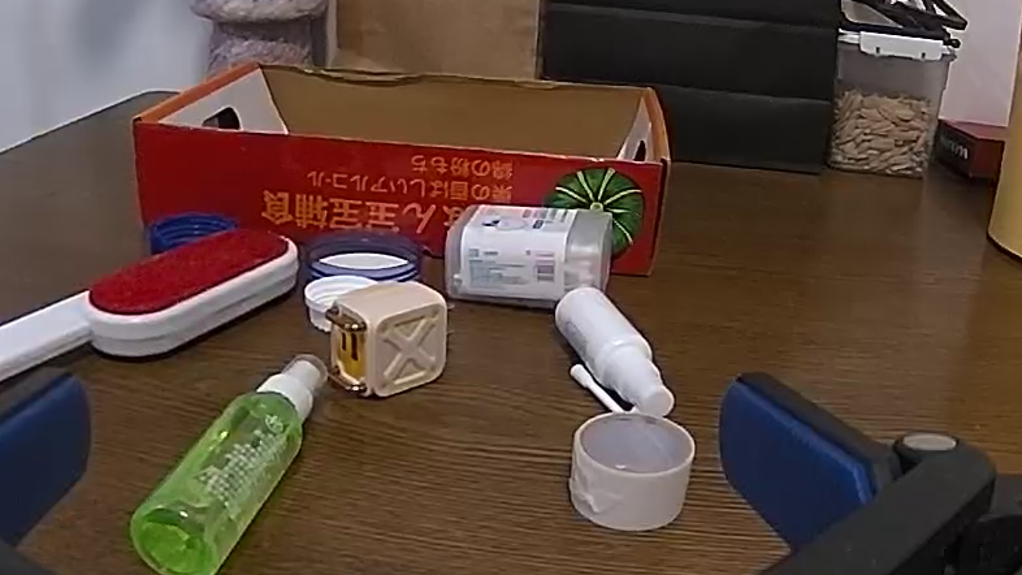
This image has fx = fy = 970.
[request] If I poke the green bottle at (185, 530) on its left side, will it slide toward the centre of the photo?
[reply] yes
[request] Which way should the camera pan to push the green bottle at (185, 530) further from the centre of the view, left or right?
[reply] right
